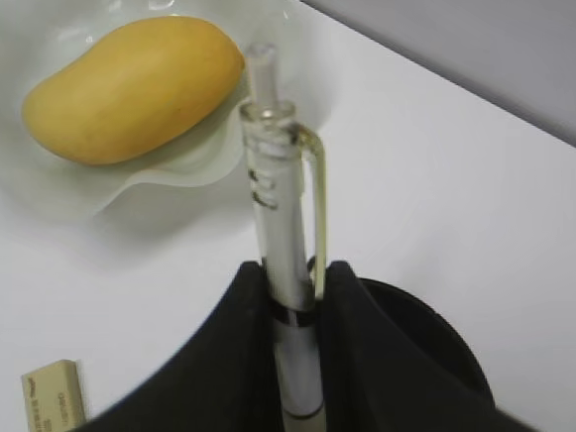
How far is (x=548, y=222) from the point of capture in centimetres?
24.6

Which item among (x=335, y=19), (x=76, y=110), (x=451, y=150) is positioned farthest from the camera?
(x=335, y=19)

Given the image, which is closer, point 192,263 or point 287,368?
point 287,368

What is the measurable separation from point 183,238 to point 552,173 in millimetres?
200

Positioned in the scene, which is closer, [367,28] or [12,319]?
[12,319]

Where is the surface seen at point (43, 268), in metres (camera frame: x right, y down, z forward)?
(-0.129, 0.027, 0.265)

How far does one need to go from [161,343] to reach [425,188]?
157 mm

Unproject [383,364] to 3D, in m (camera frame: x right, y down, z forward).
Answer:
(0.015, 0.023, 0.077)

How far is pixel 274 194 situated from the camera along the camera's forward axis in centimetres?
10.2

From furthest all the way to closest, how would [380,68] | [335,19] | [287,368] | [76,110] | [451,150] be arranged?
1. [335,19]
2. [380,68]
3. [451,150]
4. [76,110]
5. [287,368]

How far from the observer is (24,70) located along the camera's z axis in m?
0.308

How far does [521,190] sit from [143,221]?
0.668ft

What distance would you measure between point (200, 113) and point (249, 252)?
8.1 cm

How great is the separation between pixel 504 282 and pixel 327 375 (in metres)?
0.158

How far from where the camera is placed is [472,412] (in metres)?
0.064

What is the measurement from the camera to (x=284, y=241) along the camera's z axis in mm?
106

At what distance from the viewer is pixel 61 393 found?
23.4cm

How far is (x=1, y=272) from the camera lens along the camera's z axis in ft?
0.870

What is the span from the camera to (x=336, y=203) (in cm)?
26.6

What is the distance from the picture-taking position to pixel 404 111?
0.925ft

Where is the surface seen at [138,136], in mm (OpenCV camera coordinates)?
(-78, -41, 254)

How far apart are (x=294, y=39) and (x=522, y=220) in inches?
6.08
